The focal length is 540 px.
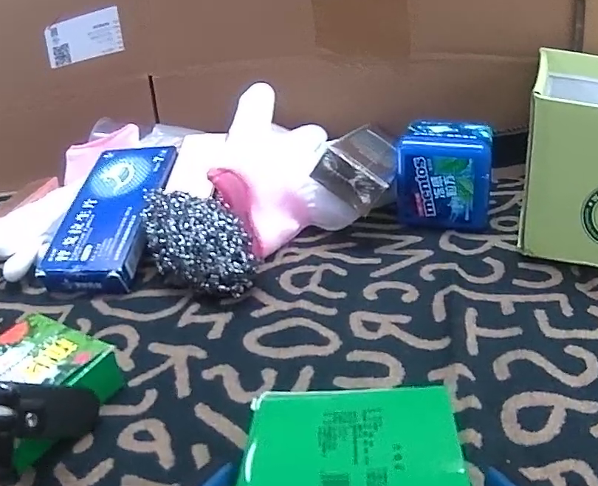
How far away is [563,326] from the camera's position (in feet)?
0.721

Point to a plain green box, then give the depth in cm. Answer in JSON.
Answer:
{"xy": [352, 482], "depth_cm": 12.4}

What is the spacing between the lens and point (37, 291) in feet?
0.980

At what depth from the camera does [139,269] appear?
30.7 centimetres

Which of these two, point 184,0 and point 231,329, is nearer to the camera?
point 231,329

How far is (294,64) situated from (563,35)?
8.11 inches

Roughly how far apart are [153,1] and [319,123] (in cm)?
17.3

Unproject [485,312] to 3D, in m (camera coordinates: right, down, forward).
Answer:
(0.083, 0.030, 0.235)

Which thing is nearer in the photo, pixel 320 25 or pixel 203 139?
pixel 203 139

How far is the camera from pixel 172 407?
198mm

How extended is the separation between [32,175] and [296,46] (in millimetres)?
286

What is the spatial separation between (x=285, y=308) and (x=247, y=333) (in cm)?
2.4

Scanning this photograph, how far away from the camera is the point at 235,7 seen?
40.0 cm

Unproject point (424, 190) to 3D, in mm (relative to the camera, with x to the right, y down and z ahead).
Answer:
(72, -31, 311)

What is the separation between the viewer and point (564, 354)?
0.662ft

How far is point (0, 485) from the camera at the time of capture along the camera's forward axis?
164 mm

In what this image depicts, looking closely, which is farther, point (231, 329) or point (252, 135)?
point (252, 135)

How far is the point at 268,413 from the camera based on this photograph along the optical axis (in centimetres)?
14.8
